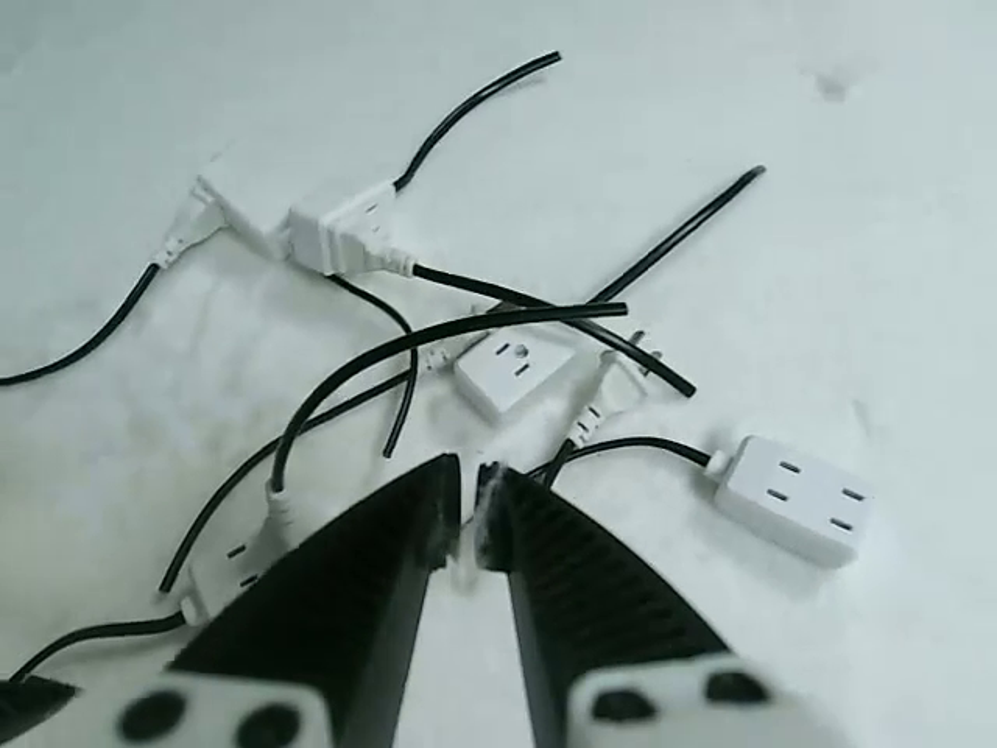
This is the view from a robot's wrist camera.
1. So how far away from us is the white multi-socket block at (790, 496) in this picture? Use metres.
Approximately 0.239 metres.
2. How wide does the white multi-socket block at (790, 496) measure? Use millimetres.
About 32 millimetres.
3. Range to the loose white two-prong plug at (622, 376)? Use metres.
It's about 0.263 metres away.
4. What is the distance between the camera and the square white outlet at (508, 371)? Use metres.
Close to 0.264 metres.
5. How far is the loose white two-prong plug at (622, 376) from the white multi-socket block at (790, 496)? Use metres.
That's roughly 0.070 metres.
